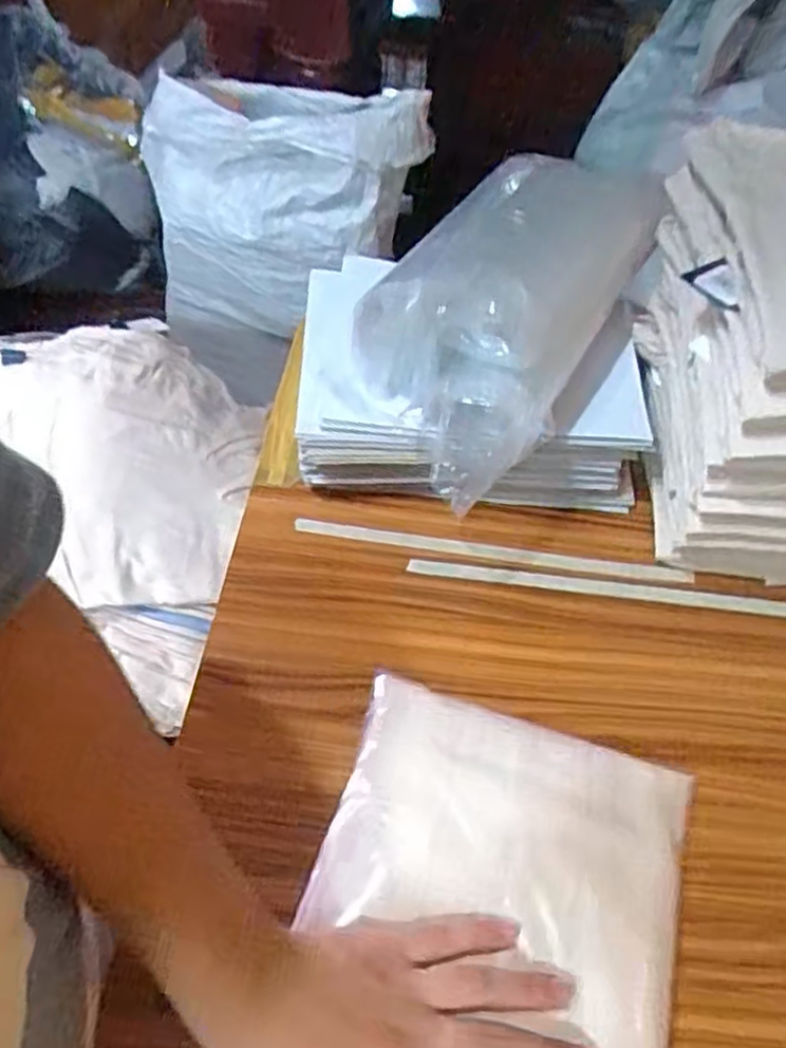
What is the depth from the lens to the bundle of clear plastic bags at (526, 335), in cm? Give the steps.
Edge pixels: (414, 408), (657, 176)
Physical span across the view ~ 26.7 cm
Span in the image = sqrt((657 - 414)**2 + (408 - 176)**2) = 336 px
Focal length ~ 790 px
Depth = focal length * physical span / span in the image = 790 * 26.7 / 336 = 62.8 cm
